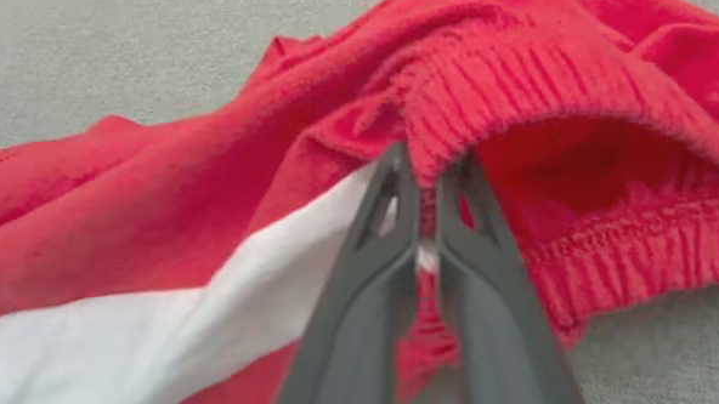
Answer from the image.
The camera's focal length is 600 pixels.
closer to camera (the spot at pixel (646, 382) vs the spot at pixel (9, 67)):
spot at pixel (646, 382)
camera proximity the spot at pixel (703, 185) vs the spot at pixel (589, 10):
spot at pixel (703, 185)
the spot at pixel (115, 7) z distance from camera (centimeters):
40
depth order the spot at pixel (173, 90) vs the spot at pixel (686, 351) - farther:
spot at pixel (173, 90)
est. distance the spot at pixel (173, 90) to the spot at pixel (9, 67) (centimeters):
16
